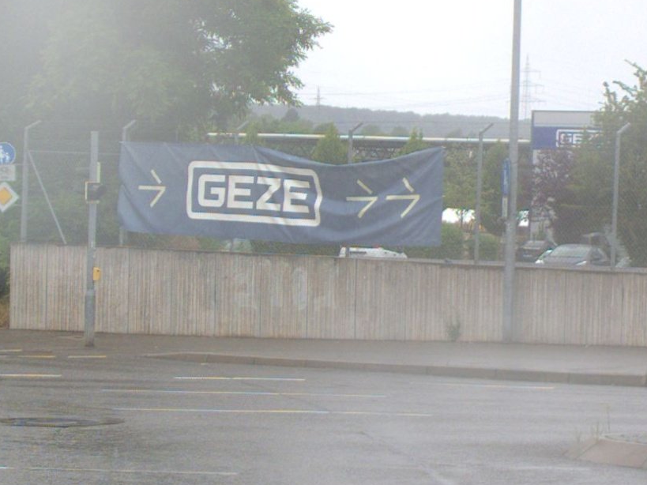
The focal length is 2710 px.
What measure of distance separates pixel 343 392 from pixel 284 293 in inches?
548

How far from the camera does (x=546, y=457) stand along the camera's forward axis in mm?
20120

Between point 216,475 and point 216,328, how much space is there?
25.8 metres

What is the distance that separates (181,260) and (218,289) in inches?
37.1

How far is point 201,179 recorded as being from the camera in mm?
44443

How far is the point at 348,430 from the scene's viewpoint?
2237 centimetres

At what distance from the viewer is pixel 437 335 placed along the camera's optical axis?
134 feet

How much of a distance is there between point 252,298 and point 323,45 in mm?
7367

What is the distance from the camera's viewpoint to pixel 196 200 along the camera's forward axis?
44.5 metres

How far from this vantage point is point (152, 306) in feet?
148

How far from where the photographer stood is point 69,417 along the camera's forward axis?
79.5 feet

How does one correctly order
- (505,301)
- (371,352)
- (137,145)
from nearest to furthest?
(371,352) → (505,301) → (137,145)

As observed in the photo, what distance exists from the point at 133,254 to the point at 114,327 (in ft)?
13.7

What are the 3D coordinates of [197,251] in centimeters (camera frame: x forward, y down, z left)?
(4431, 15, 205)

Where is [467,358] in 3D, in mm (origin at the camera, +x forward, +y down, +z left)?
(35860, 1517, -1898)

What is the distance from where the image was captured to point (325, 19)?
1921 inches

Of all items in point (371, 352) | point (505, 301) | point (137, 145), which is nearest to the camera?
point (371, 352)

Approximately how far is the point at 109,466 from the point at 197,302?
1010 inches

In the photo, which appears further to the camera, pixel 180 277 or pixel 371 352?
pixel 180 277

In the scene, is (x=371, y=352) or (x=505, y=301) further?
(x=505, y=301)

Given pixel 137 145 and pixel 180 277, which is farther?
pixel 137 145

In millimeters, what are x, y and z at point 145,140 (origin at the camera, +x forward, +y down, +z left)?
(45302, -1700, 2974)

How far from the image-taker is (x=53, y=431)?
22085mm
